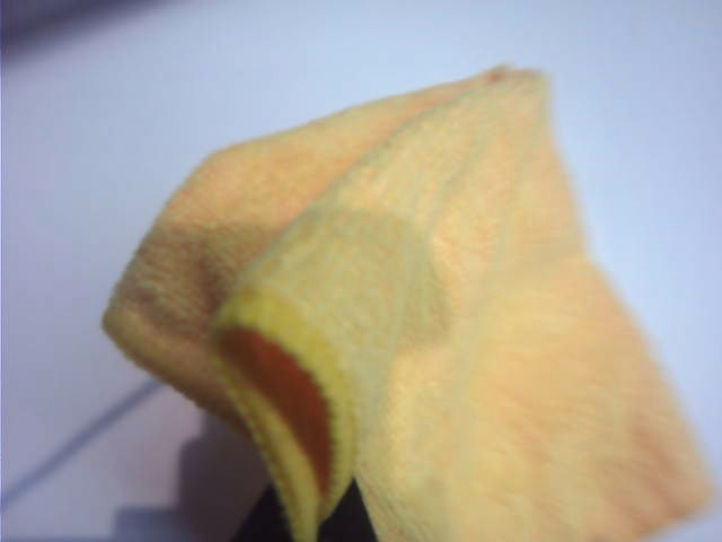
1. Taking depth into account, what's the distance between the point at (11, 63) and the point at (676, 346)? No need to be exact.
~265 mm
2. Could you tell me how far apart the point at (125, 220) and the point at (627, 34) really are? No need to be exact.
The distance is about 209 mm.
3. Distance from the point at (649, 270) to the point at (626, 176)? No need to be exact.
It's about 37 mm.
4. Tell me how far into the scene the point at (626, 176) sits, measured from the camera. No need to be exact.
198 mm or so.
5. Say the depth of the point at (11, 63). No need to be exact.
The point at (11, 63) sits about 191 mm away.
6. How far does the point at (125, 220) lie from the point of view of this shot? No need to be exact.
Looks like 181 mm.
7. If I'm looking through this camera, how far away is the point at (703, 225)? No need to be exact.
I'd say 196 mm.
